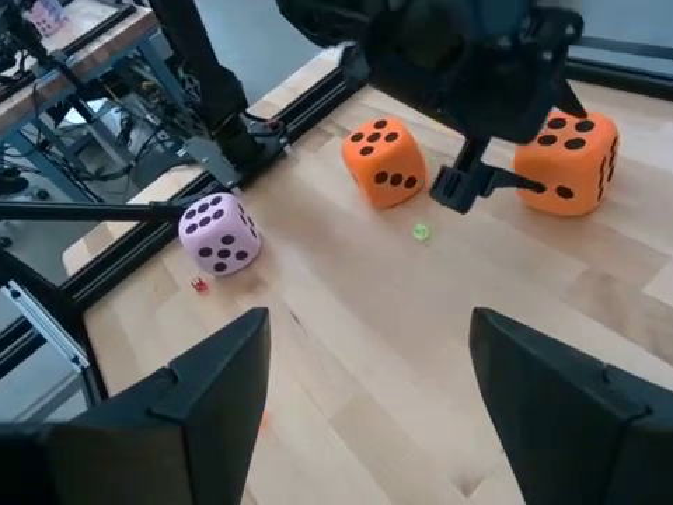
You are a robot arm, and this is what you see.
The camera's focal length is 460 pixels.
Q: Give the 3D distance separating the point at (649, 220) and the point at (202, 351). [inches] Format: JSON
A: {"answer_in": 19.3}
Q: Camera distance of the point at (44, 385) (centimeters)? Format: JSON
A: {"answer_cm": 60.5}
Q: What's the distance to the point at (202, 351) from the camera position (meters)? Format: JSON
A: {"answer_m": 0.081}
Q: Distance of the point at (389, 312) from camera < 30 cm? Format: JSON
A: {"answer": false}
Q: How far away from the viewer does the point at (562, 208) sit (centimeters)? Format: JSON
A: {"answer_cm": 46.4}
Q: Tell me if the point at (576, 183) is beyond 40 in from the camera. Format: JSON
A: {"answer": false}
